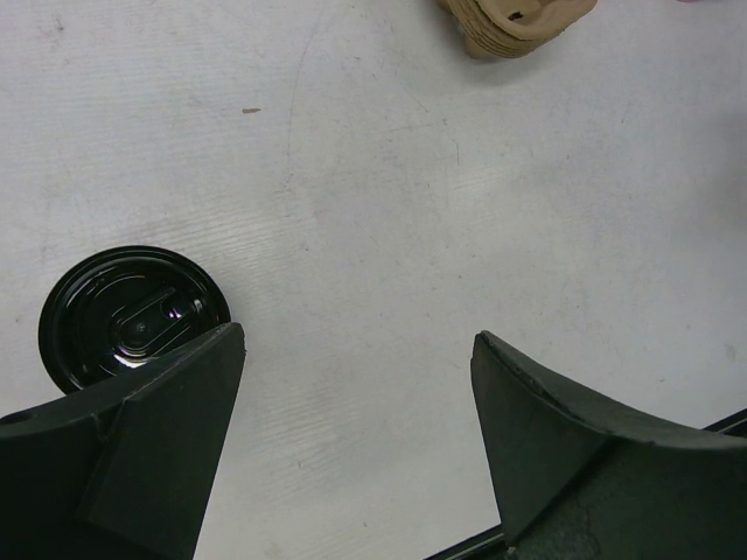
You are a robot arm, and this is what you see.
Q1. Robot, is the black lid at (131, 303) under 9 in from your finger tips?
Options: No | Yes
A1. Yes

